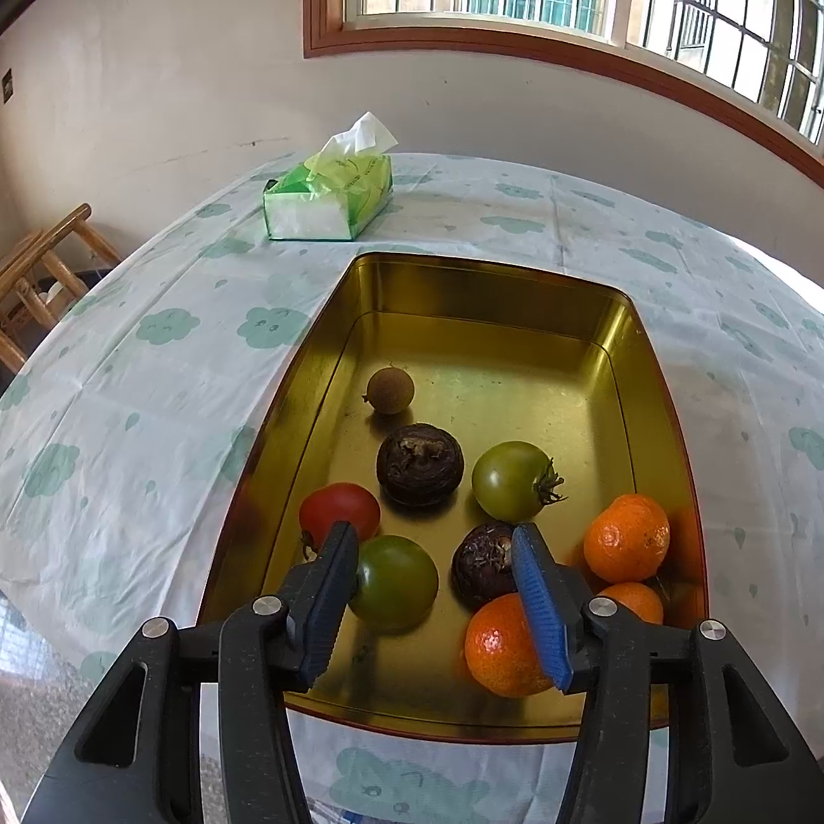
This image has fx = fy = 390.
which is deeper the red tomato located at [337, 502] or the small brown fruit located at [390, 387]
the small brown fruit
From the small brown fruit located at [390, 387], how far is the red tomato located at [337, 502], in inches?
2.8 inches
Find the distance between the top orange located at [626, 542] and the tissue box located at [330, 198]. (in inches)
13.4 inches
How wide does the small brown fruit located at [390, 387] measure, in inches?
1.0 inches
